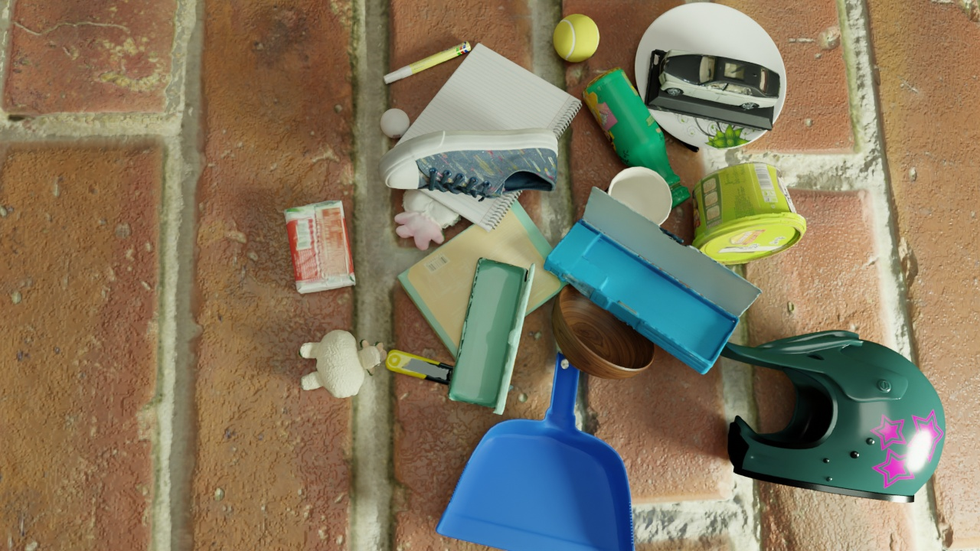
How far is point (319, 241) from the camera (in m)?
0.91
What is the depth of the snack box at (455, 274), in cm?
94.0
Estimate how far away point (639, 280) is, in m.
0.82
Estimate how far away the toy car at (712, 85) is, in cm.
98.2
